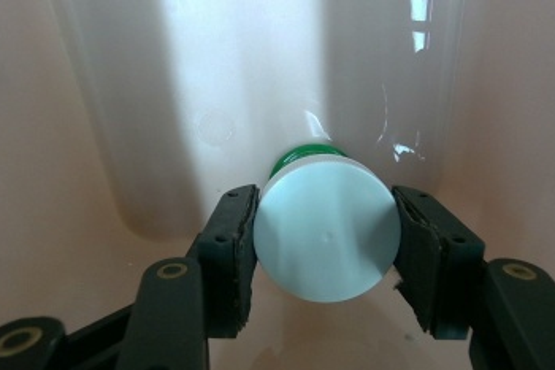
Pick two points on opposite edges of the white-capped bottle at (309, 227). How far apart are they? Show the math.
Real span: about 3.5 cm
Opposite edges: (254, 227), (400, 227)
Span in the image = 400 - 254 = 146 px
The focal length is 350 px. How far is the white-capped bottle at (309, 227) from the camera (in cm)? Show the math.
Distance = focal length * real span / span in the image = 350 * 3.5 / 146 = 8.4 cm
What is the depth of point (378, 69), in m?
0.133
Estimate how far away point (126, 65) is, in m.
0.125
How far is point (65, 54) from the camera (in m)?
0.121
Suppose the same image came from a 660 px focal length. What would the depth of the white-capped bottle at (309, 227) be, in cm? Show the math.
Distance = focal length * real span / span in the image = 660 * 3.5 / 146 = 15.8 cm
